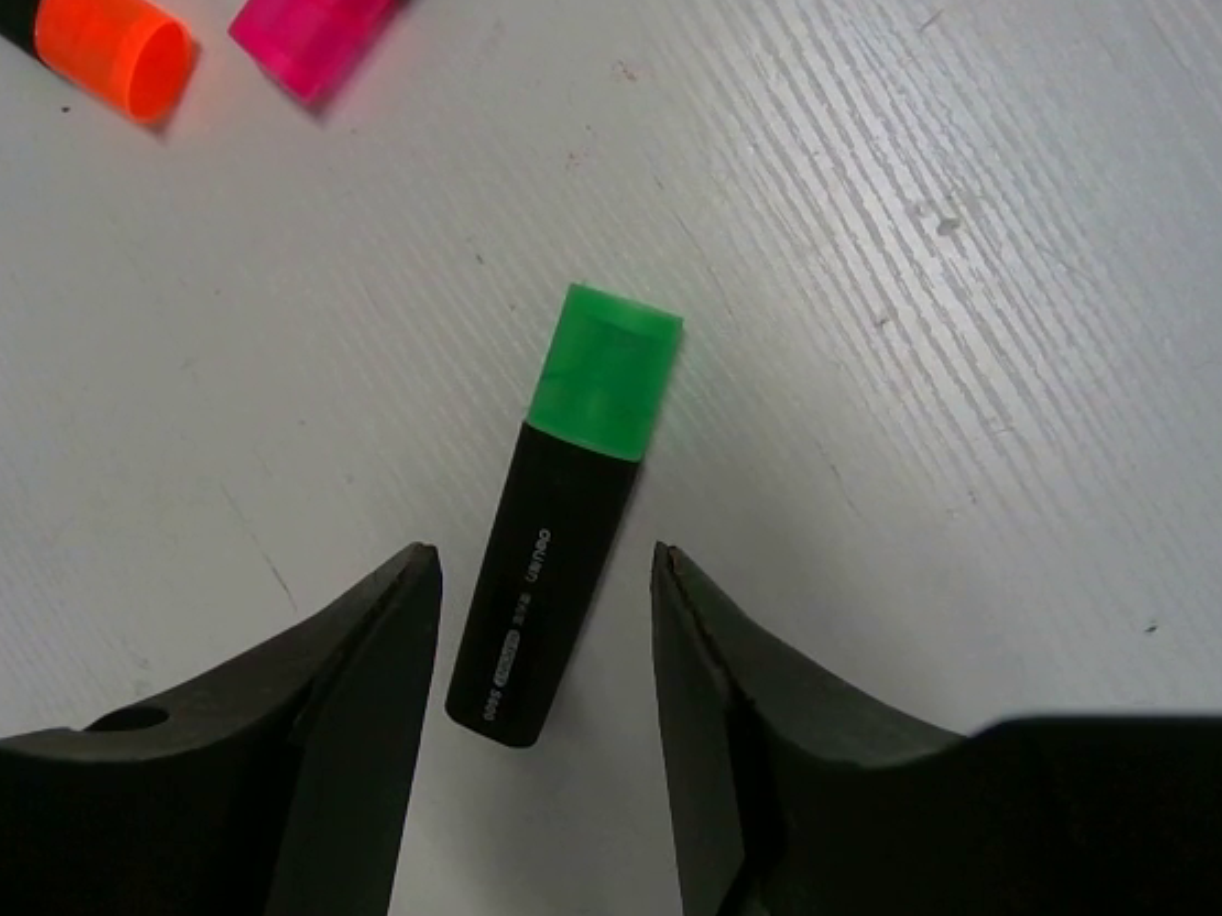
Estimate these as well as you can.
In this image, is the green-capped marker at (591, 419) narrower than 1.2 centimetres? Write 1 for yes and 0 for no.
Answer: 0
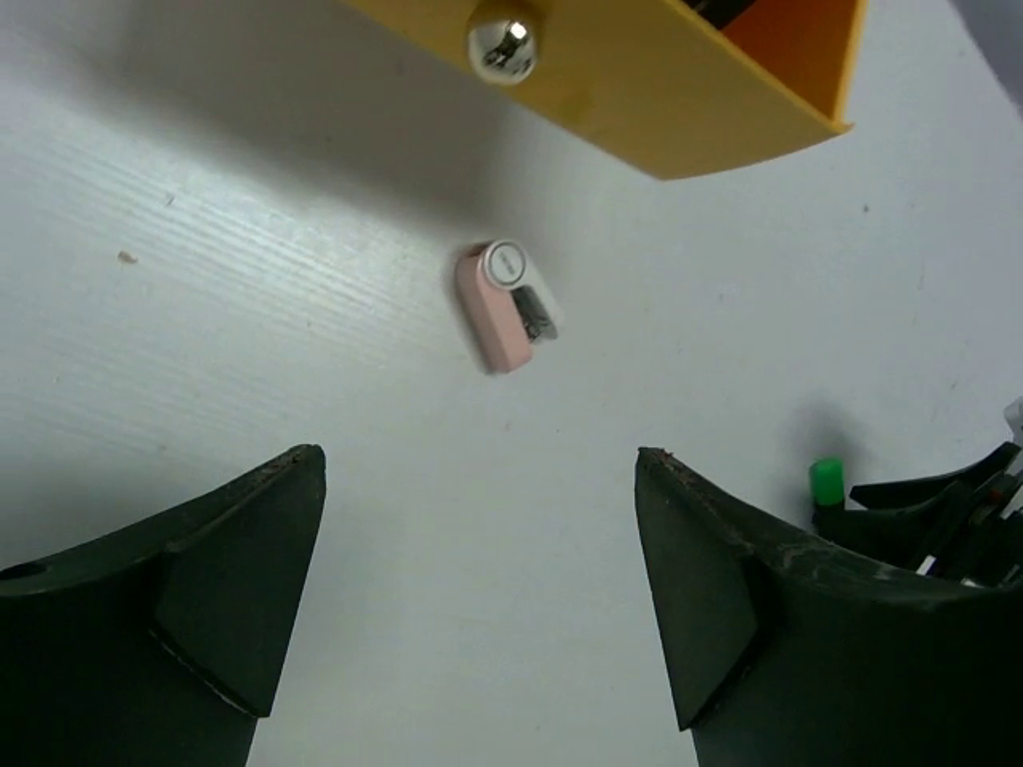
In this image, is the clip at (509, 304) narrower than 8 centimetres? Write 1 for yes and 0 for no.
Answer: 1
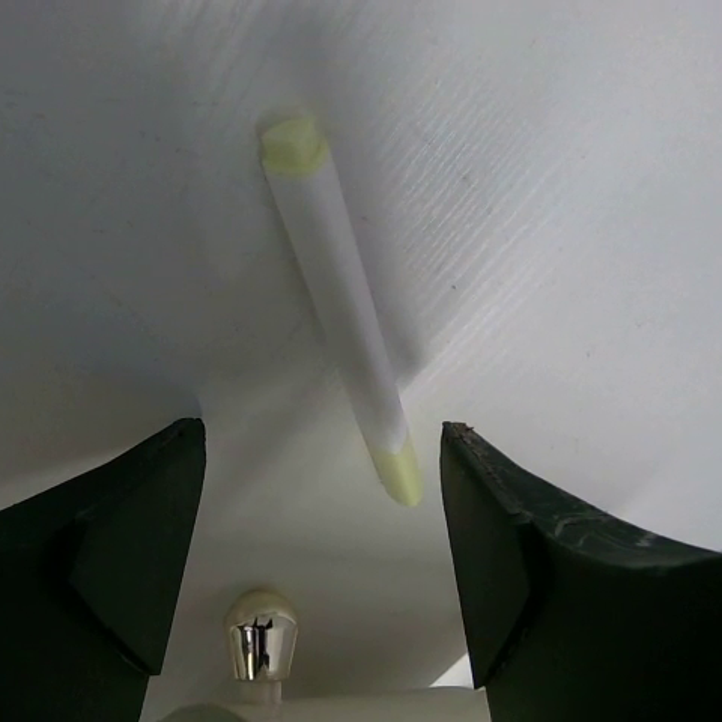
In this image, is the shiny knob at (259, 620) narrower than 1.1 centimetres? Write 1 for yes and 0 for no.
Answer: 0
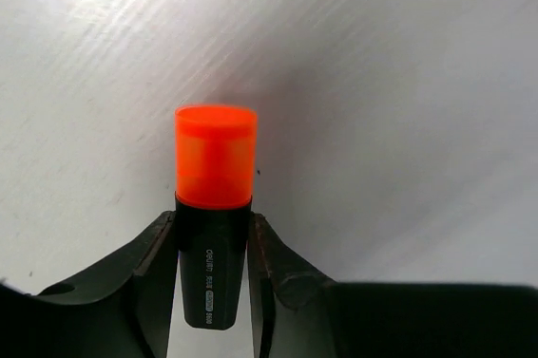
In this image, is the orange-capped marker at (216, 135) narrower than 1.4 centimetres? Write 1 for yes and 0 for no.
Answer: 0
